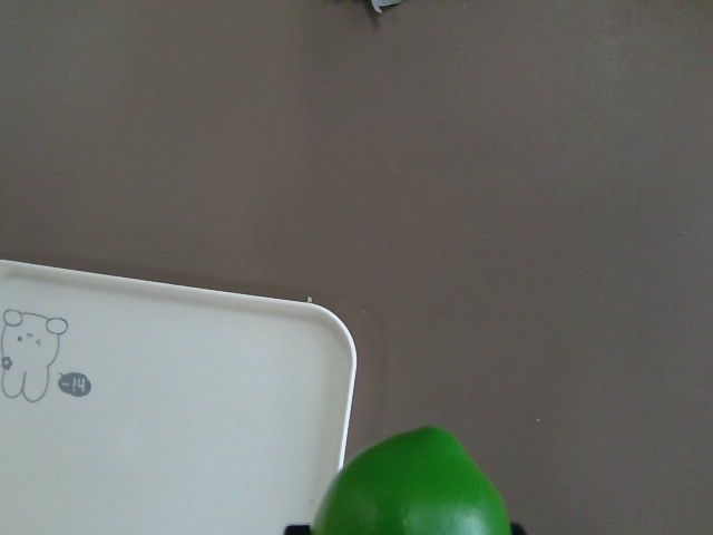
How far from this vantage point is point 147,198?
14.37 inches

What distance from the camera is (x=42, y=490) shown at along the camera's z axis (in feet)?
1.18

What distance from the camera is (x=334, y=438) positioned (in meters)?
0.31

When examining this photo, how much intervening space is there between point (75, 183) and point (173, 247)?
0.328ft

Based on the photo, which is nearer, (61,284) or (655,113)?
(655,113)

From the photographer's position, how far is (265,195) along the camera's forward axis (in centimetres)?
34.1

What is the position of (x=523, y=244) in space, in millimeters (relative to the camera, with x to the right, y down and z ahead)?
(95, -12, 297)

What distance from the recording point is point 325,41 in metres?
0.34

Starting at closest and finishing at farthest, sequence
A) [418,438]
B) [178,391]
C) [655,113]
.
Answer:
[418,438] < [655,113] < [178,391]

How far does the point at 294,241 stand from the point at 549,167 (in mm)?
161

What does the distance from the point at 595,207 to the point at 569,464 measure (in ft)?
0.46

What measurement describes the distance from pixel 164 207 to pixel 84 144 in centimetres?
8.9

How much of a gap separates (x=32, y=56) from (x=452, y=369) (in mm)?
401

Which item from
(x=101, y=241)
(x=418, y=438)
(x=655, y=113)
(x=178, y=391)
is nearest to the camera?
(x=418, y=438)

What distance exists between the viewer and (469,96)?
313 mm

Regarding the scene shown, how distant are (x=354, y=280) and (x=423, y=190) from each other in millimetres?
70

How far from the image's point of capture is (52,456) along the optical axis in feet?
1.18

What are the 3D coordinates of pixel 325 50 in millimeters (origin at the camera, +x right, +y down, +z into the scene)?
(-21, -143, 341)

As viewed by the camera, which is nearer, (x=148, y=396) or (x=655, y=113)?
(x=655, y=113)

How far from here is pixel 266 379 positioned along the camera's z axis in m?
0.33

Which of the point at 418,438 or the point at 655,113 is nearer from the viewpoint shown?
the point at 418,438

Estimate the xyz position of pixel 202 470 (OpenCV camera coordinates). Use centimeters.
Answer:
(-10.0, 13.1, 33.0)

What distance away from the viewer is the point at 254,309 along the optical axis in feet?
1.09
